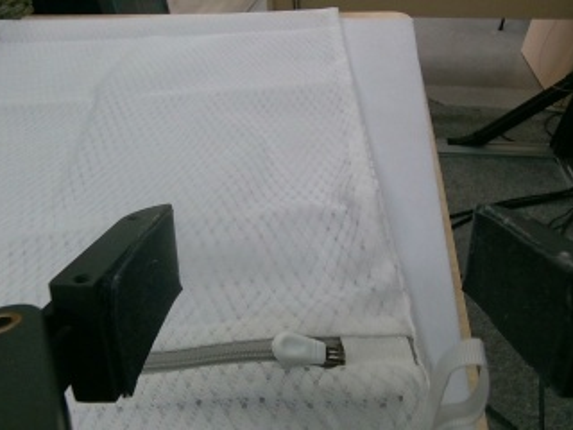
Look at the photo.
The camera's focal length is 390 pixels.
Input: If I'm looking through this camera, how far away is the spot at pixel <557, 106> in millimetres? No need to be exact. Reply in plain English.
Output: From the lens, the spot at pixel <557, 106> is about 1453 millimetres away.
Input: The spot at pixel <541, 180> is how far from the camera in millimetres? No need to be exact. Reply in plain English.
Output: The distance between the lens and the spot at pixel <541, 180> is 1228 millimetres.
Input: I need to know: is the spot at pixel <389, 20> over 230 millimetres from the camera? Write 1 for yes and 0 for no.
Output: 1
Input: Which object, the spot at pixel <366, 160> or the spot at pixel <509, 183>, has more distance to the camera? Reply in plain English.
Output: Between the spot at pixel <366, 160> and the spot at pixel <509, 183>, the object deeper in the scene is the spot at pixel <509, 183>.
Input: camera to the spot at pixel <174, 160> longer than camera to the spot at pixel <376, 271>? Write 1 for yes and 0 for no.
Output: 1
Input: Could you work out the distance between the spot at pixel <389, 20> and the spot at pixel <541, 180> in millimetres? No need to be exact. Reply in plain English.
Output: In the real scene, the spot at pixel <389, 20> and the spot at pixel <541, 180> are separated by 1096 millimetres, point to point.
